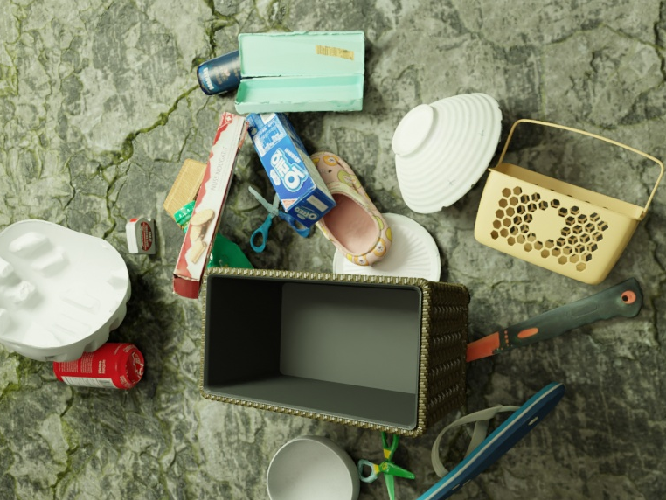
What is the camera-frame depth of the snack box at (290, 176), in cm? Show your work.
Edges: (254, 113), (314, 224)
Actual size across the line of sight ≈ 18.1 cm
Size in pixels = √((314 - 254)² + (224 - 113)²) = 126 px
Focal length ≈ 800 px
Depth = focal length · actual size / size in pixels = 800 · 18.1 / 126 = 114.9 cm
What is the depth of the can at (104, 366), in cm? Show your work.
Edges: (52, 366), (144, 366)
Actual size across the line of sight ≈ 15.3 cm
Size in pixels = 144 - 52 = 92 px
Depth = focal length · actual size / size in pixels = 800 · 15.3 / 92 = 133.0 cm
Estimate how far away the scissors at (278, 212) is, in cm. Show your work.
Edges: (256, 189), (256, 252)
Actual size across the line of sight ≈ 9.8 cm
Size in pixels = 252 - 189 = 63 px
Depth = focal length · actual size / size in pixels = 800 · 9.8 / 63 = 124.4 cm
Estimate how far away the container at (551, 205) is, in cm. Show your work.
Edges: (490, 168), (638, 226)
Actual size across the line of sight ≈ 19.7 cm
Size in pixels = √((638 - 490)² + (226 - 168)²) = 159 px
Depth = focal length · actual size / size in pixels = 800 · 19.7 / 159 = 99.1 cm
